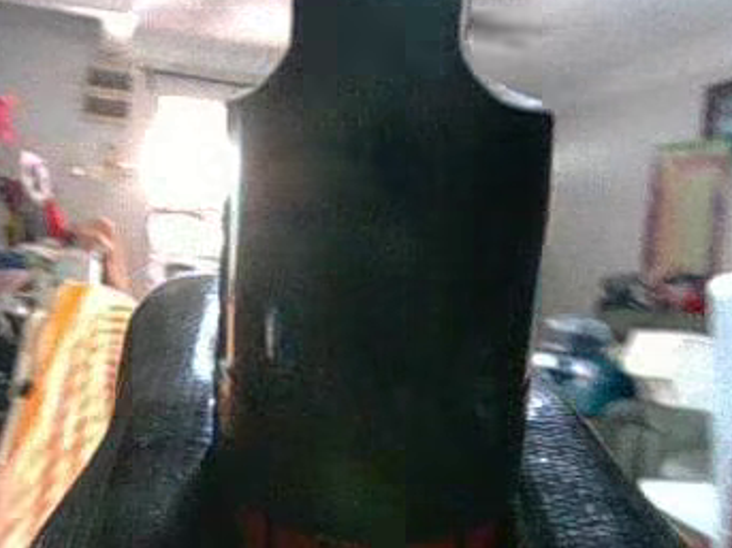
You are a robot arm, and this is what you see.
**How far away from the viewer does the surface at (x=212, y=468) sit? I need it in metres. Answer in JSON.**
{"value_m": 0.06}

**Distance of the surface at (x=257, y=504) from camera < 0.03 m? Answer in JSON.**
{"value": false}

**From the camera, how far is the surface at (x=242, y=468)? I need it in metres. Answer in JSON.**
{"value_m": 0.06}

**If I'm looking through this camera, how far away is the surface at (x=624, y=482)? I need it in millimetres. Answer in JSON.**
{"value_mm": 63}

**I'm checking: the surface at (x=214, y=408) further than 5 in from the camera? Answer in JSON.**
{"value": false}

